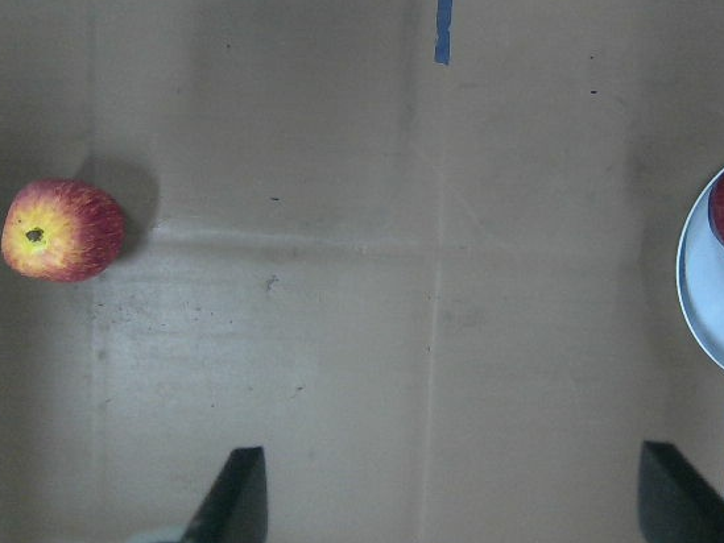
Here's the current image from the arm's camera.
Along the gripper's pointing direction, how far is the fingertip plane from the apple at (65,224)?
23.3 cm
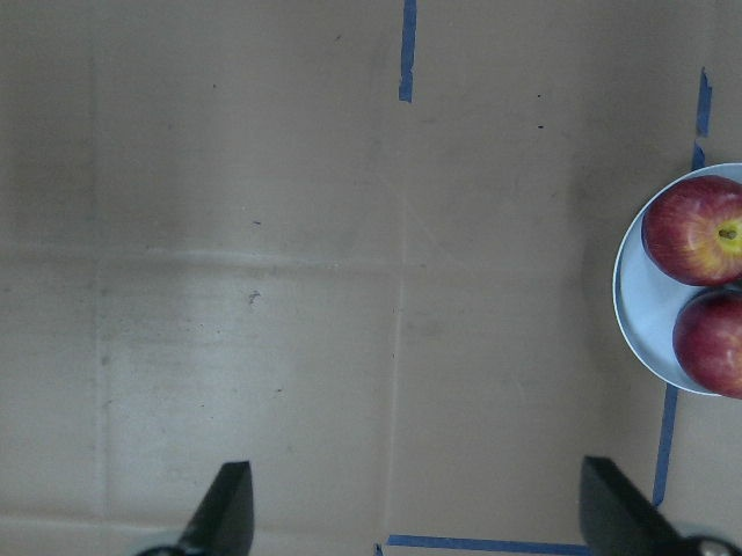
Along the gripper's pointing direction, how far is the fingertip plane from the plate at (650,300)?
27.5 cm
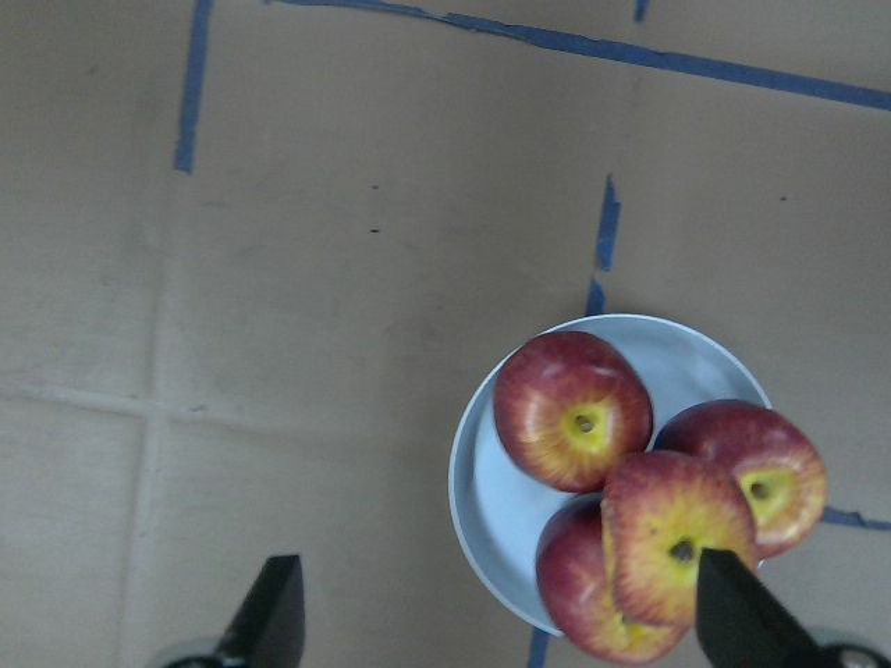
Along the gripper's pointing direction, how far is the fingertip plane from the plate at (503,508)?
19.3 cm
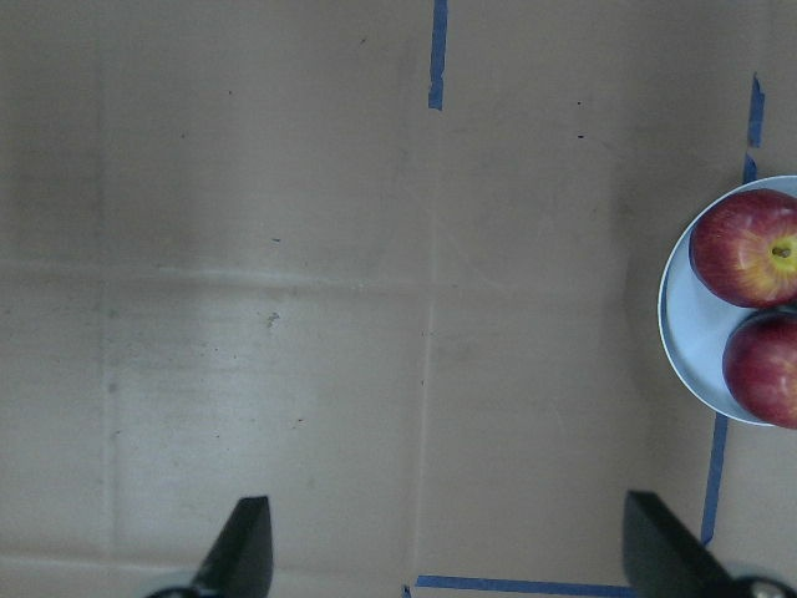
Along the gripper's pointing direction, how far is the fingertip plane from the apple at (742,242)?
21.4 cm
